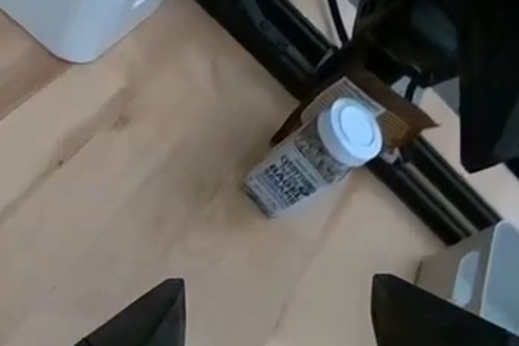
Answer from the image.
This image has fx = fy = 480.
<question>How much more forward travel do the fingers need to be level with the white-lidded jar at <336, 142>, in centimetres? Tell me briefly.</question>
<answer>19.8 centimetres in the pointing direction.</answer>
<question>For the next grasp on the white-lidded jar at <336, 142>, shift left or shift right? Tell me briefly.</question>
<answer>From what I can see, right.</answer>
